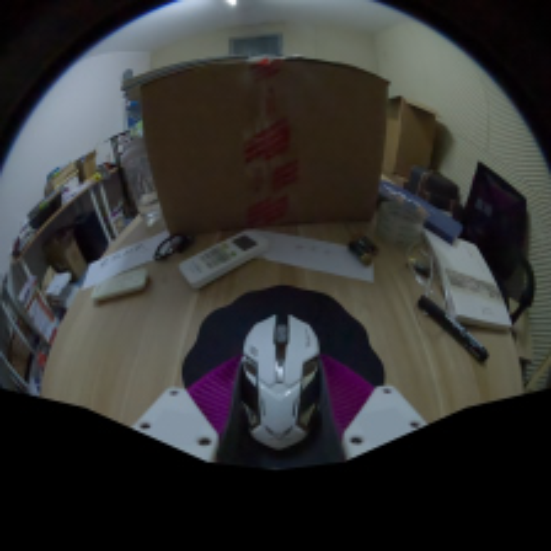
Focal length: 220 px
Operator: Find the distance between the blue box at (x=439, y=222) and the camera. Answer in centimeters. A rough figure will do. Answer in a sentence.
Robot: That's 37 cm.
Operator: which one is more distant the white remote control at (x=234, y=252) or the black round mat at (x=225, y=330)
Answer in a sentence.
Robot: The white remote control is more distant.
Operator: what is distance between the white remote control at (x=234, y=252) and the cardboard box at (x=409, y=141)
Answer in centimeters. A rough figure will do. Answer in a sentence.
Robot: I'd say 204 cm.
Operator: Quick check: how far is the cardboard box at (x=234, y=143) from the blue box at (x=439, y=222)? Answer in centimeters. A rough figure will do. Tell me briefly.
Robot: 45 cm
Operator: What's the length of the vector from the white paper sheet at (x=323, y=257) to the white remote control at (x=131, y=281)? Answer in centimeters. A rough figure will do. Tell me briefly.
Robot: approx 30 cm
